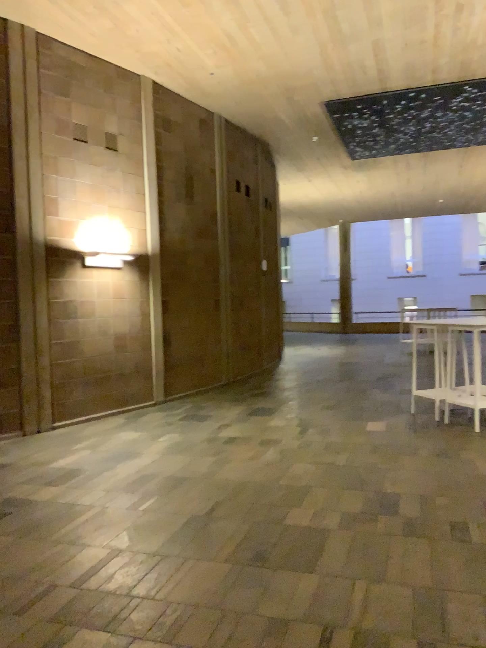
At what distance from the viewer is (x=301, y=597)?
2.65 metres

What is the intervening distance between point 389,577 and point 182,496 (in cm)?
175

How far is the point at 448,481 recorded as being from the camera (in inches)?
165

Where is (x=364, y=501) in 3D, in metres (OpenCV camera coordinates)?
(0.87, 1.31, 3.85)

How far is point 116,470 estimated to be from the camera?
15.5ft

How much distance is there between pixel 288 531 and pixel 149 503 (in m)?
1.10

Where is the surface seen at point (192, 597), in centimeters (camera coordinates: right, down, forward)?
(-25, 139, 268)

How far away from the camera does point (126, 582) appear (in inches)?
112

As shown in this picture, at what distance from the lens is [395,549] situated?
3107 mm

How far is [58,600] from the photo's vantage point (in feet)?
8.87

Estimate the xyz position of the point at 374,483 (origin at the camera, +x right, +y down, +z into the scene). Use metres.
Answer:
(1.03, 1.29, 4.19)

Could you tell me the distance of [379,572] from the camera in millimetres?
2859

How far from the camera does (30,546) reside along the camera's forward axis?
3.33 m

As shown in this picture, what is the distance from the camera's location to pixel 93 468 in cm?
481
